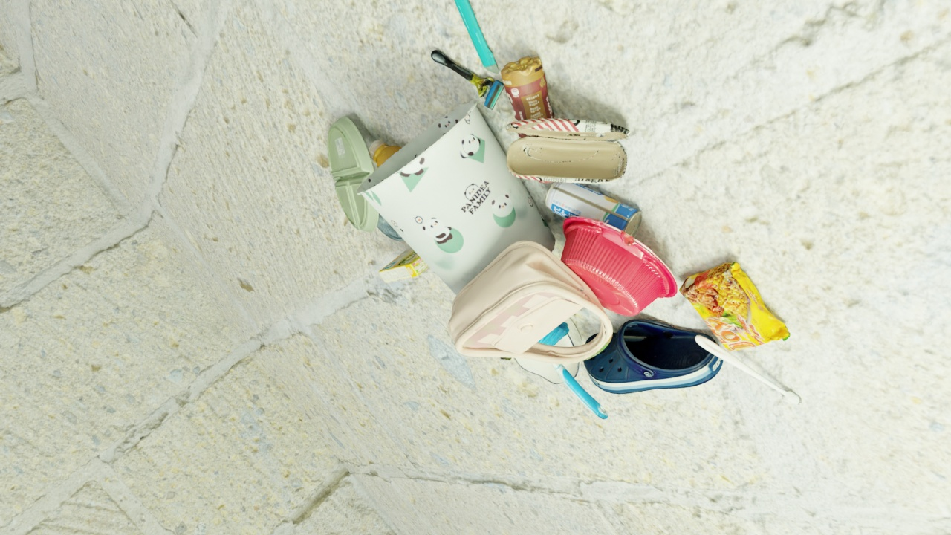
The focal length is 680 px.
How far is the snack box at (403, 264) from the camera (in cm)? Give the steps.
Edges: (384, 282), (420, 257)
Physical size ≈ 8.9 cm
Apparent size = √((420 − 384)² + (282 − 257)²) = 44 px
Distance from the camera = focal length × physical size ÷ apparent size = 680 × 8.9 ÷ 44 = 137.5 cm
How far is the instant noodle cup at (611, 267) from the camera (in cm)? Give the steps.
Edges: (568, 217), (648, 305)
Physical size ≈ 17.3 cm
Apparent size = √((648 − 568)² + (305 − 217)²) = 119 px
Distance from the camera = focal length × physical size ÷ apparent size = 680 × 17.3 ÷ 119 = 98.9 cm
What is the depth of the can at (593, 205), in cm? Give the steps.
Edges: (546, 194), (641, 218)
Physical size ≈ 14.2 cm
Apparent size = √((641 − 546)² + (218 − 194)²) = 98 px
Distance from the camera = focal length × physical size ÷ apparent size = 680 × 14.2 ÷ 98 = 98.5 cm
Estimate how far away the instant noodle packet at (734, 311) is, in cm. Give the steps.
Edges: (680, 287), (789, 335)
Physical size ≈ 16.3 cm
Apparent size = √((789 − 680)² + (335 − 287)²) = 119 px
Distance from the camera = focal length × physical size ÷ apparent size = 680 × 16.3 ÷ 119 = 93.1 cm
